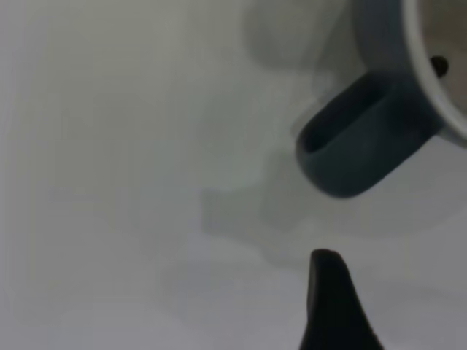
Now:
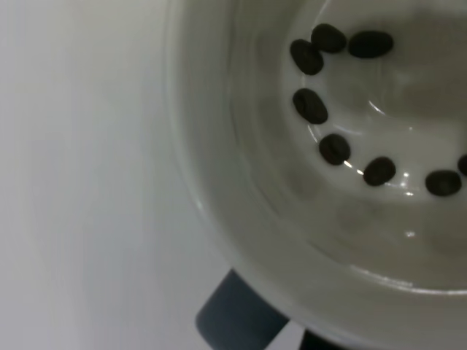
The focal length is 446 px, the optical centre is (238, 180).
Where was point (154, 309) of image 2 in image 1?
out of view
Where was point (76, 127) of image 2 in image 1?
out of view
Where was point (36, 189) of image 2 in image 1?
out of view
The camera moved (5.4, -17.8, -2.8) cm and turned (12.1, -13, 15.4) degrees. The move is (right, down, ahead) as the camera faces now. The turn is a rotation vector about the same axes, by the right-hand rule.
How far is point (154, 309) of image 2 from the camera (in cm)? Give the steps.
Same point in image 1: out of view, so can't triangulate
Depth by eye: about 23.4 cm
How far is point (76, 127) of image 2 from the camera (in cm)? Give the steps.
Same point in image 1: out of view, so can't triangulate
Depth by eye: about 22.3 cm
